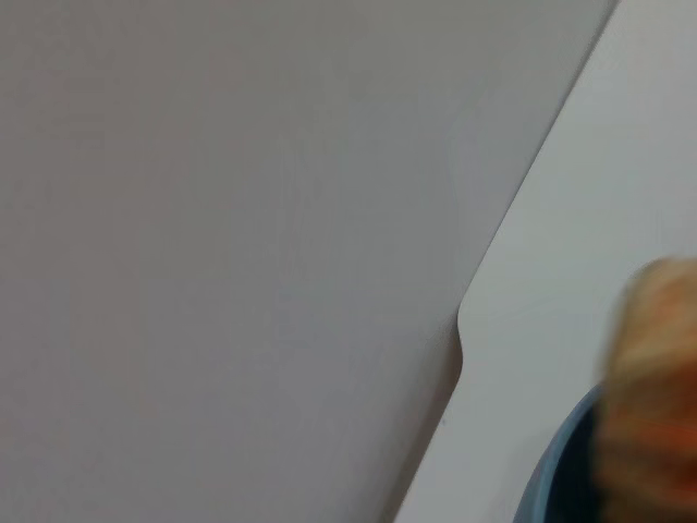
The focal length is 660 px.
- Is the spot at x=563, y=282 nearer than 40 inches to the camera or not?
a. Yes b. No
- a
- Has the spot at x=524, y=374 got more than 30 inches of space between it and the camera?
a. Yes b. No
- b
- Identify the one closer to the camera: the spot at x=527, y=473 or the spot at x=613, y=97.
a. the spot at x=527, y=473 b. the spot at x=613, y=97
- a
